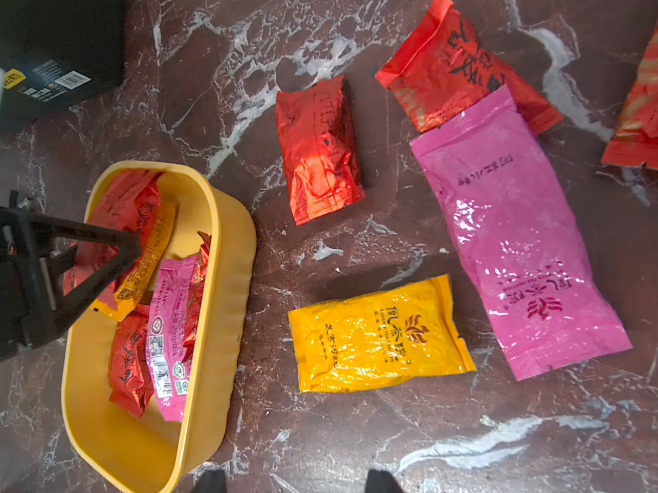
Of the red tea bag at 315,116 and the yellow bag at 373,340, the manipulator's fingertips sit nearer to the yellow bag.
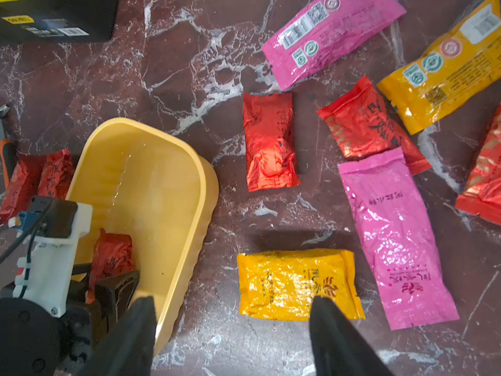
Of the pink tea bag at 392,222 and the yellow bag at 485,47, the manipulator's fingertips sit nearer to the pink tea bag.
